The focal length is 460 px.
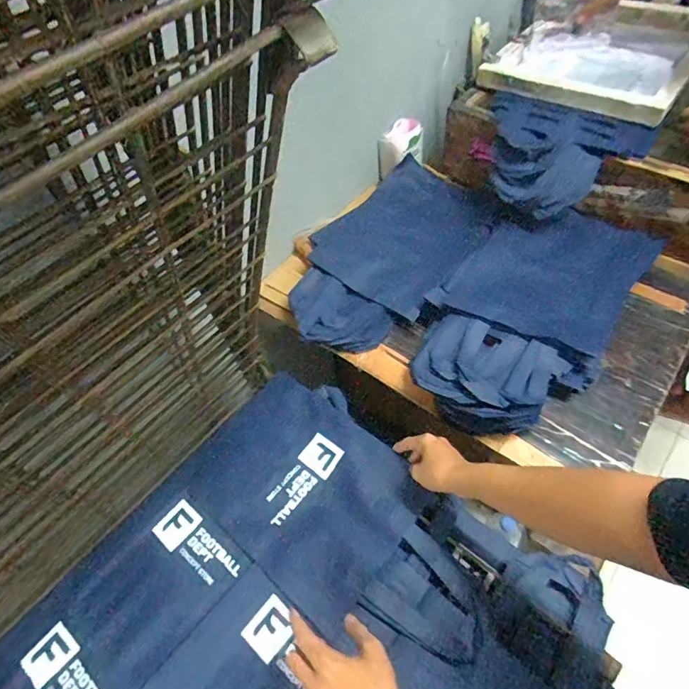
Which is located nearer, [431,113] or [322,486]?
[322,486]

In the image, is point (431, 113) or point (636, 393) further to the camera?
point (431, 113)

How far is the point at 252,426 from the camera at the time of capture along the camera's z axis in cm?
77.5

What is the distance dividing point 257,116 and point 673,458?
5.419 feet

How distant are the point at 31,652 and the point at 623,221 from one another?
3.821 ft

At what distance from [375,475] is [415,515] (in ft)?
0.271

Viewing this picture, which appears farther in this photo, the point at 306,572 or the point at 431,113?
the point at 431,113

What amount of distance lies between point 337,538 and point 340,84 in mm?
1144

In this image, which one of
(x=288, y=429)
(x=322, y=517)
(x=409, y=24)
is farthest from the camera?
(x=409, y=24)

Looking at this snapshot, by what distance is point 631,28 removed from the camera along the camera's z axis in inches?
40.43

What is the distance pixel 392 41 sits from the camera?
3.678ft

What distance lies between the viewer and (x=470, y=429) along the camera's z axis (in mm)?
690

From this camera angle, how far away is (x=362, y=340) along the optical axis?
80.4cm

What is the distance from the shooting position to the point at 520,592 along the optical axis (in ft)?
1.948

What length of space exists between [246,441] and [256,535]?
0.152m

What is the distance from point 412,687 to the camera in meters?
0.545

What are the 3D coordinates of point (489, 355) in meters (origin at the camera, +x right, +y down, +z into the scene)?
(0.225, 0.018, 0.713)

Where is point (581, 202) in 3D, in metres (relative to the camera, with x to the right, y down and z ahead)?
(0.449, -0.269, 0.869)

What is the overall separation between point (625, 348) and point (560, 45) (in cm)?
72.9

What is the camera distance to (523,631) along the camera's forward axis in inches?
22.27

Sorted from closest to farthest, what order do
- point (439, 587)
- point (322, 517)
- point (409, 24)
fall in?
point (439, 587), point (322, 517), point (409, 24)

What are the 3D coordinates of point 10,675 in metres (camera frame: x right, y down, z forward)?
(-0.439, 0.436, 0.597)

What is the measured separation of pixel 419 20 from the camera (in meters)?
1.097
